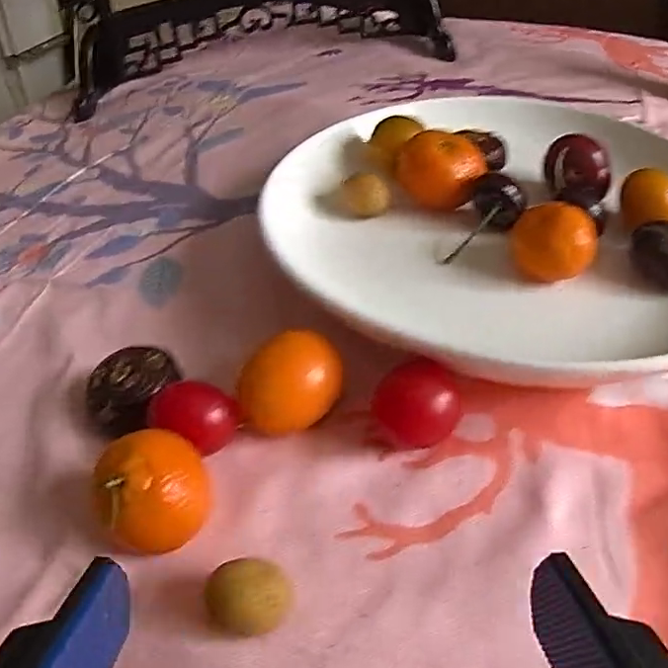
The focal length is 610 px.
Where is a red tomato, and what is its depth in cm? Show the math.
Position in the image: (193, 416)
Opposite edges: (157, 394), (235, 434)
Size in the image = sqrt((235 - 157)**2 + (434 - 394)**2) = 88 px
True size ~ 3.2 cm
Depth = focal length * true size / size in the image = 610 * 3.2 / 88 = 22.2 cm
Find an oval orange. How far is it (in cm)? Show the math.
Position in the image: (290, 381)
Opposite edges: (247, 427), (330, 344)
Size in the image = sqrt((330 - 247)**2 + (427 - 344)**2) = 117 px
True size ~ 4.2 cm
Depth = focal length * true size / size in the image = 610 * 4.2 / 117 = 21.9 cm
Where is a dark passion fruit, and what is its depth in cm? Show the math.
Position in the image: (131, 386)
Opposite edges: (96, 427), (157, 348)
Size in the image = sqrt((157 - 96)**2 + (427 - 348)**2) = 100 px
True size ~ 4.0 cm
Depth = focal length * true size / size in the image = 610 * 4.0 / 100 = 24.4 cm
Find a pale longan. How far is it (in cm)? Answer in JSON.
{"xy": [366, 194], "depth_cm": 29.6}
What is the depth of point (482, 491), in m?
0.201
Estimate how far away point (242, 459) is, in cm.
22.1
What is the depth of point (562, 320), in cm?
24.3
